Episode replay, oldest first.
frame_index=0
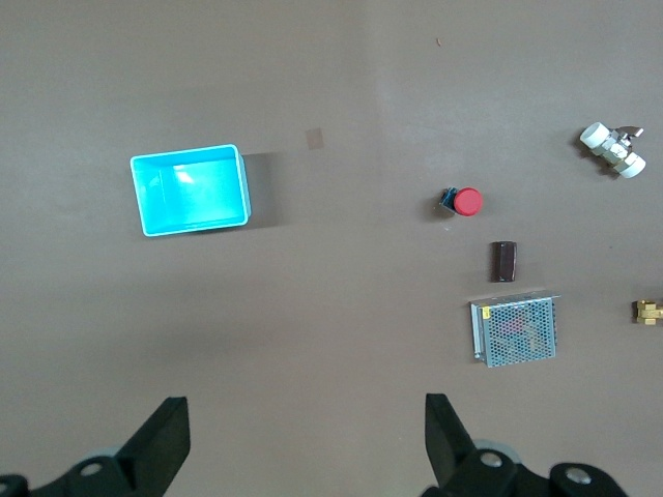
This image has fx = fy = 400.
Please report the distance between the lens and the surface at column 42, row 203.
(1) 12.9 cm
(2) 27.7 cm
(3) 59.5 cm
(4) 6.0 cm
3
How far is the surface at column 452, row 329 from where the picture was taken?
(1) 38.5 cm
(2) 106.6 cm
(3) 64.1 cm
3
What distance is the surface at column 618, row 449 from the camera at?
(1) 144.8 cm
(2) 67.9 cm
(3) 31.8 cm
2
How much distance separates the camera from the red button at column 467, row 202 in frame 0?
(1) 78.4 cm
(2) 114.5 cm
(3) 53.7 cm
3
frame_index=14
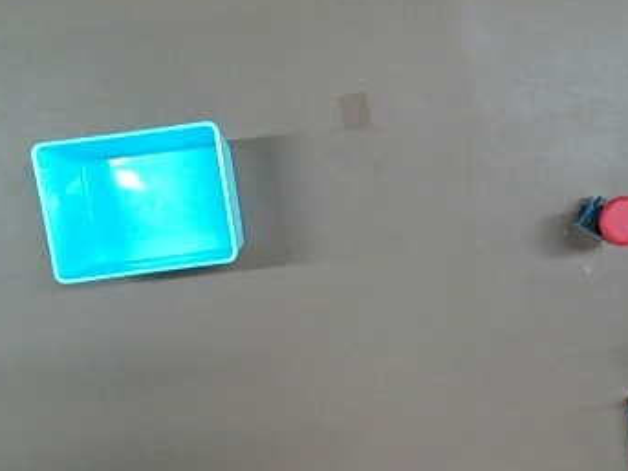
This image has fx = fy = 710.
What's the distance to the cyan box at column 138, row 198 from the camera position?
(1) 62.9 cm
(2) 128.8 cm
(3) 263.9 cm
1
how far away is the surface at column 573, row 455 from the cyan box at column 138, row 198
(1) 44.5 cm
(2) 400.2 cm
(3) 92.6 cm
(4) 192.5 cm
1
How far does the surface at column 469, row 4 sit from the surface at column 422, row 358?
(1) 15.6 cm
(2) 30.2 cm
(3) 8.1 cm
2
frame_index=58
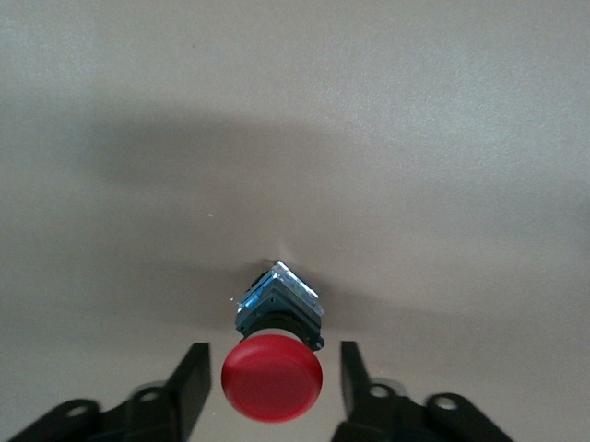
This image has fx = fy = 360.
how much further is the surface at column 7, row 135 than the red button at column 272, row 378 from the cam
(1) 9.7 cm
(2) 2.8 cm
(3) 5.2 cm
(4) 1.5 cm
3
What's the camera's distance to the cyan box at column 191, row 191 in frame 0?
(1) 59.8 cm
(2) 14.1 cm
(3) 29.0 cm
1
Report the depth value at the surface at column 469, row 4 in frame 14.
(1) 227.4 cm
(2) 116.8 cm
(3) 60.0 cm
3
